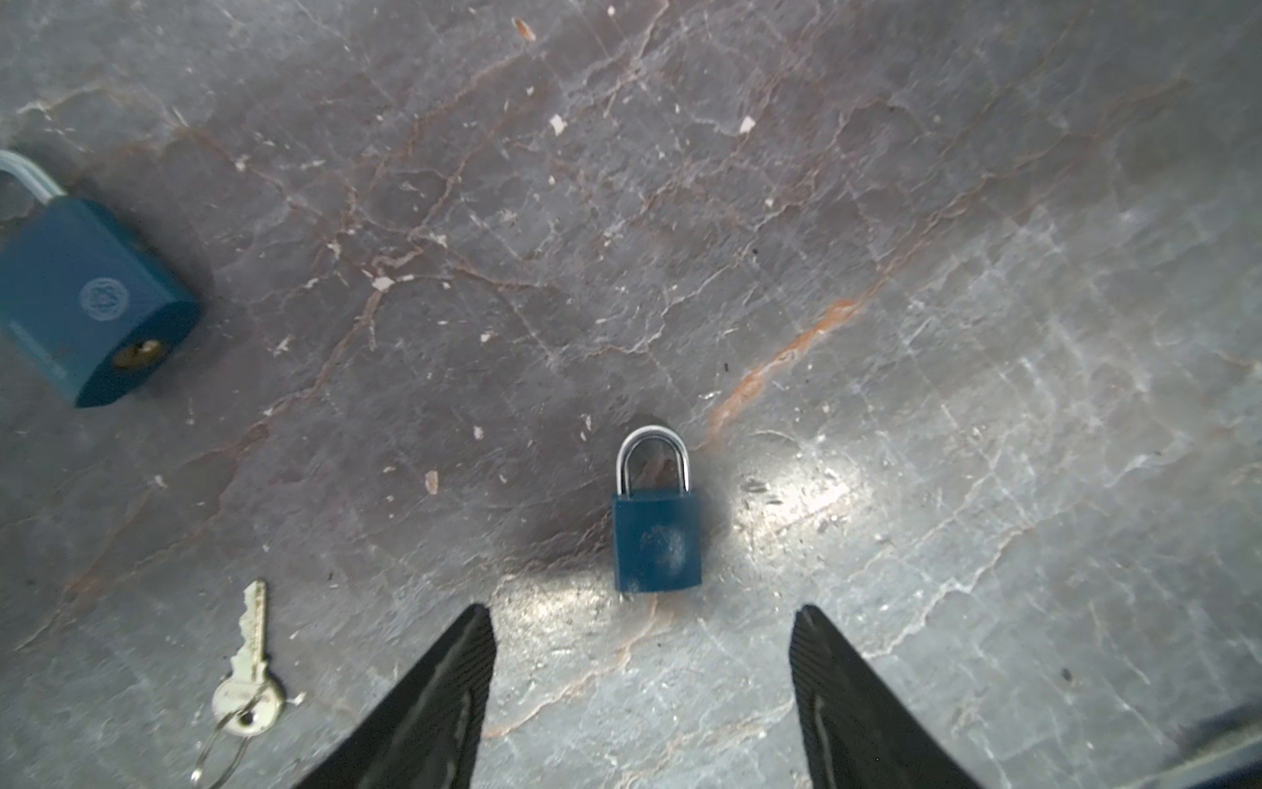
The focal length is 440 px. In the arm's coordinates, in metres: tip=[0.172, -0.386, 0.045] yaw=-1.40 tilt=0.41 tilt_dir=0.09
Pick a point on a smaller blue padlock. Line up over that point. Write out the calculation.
Smaller blue padlock: at (658, 544)
Spot straight below the gripper: (631, 576)
Offset right in the picture ≈ 0.008 m
Offset up in the picture ≈ 0.009 m
Picture right, in the arm's axes = (cos(yaw), sin(yaw)) = (cos(-1.40), sin(-1.40)) = (0.170, -0.985)
Picture up, in the arm's axes = (-sin(yaw), cos(yaw)) = (0.985, 0.170)
Move = offset right * picture right + offset up * picture up = 0.008 * (0.170, -0.985) + 0.009 * (0.985, 0.170) = (0.010, -0.006) m
New position = tip + move = (0.172, -0.386) + (0.010, -0.006) = (0.182, -0.392) m
Length of the move = sqrt(0.010^2 + (-0.006)^2) = 0.012 m
Lined up before moving (within 0.02 m)? 0.012 < 0.02, so yes
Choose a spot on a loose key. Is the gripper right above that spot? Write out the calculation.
Loose key: at (248, 672)
Spot straight below the gripper: (631, 576)
Offset right in the picture ≈ -0.112 m
Offset up in the picture ≈ -0.030 m
Picture right, in the arm's axes = (cos(yaw), sin(yaw)) = (cos(-1.40), sin(-1.40)) = (0.170, -0.985)
Picture up, in the arm's axes = (-sin(yaw), cos(yaw)) = (0.985, 0.170)
Move = offset right * picture right + offset up * picture up = -0.112 * (0.170, -0.985) + (-0.030) * (0.985, 0.170) = (-0.049, 0.105) m
New position = tip + move = (0.172, -0.386) + (-0.049, 0.105) = (0.123, -0.281) m
Length of the move = sqrt((-0.049)^2 + 0.105^2) = 0.116 m
Lined up (within 0.02 m)? 0.116 >= 0.02, so no
